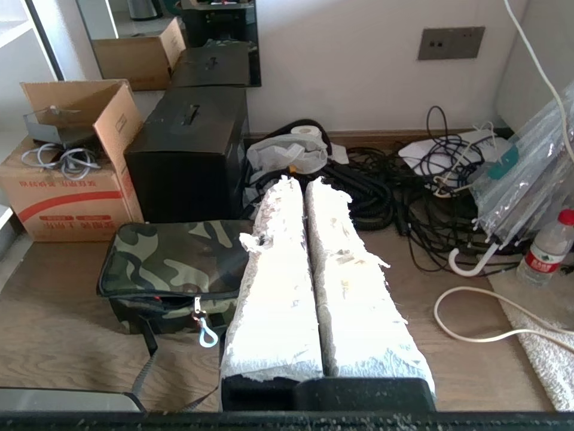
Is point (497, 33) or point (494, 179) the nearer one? point (494, 179)
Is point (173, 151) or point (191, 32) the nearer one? point (173, 151)
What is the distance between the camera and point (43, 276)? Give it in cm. approx. 97.3 cm
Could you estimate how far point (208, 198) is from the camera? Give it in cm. approx. 101.9 cm
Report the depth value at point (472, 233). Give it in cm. approx. 105.1 cm
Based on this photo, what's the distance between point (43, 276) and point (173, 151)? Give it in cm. approx. 48.2 cm
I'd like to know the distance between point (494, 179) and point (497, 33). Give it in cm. approx. 56.7 cm
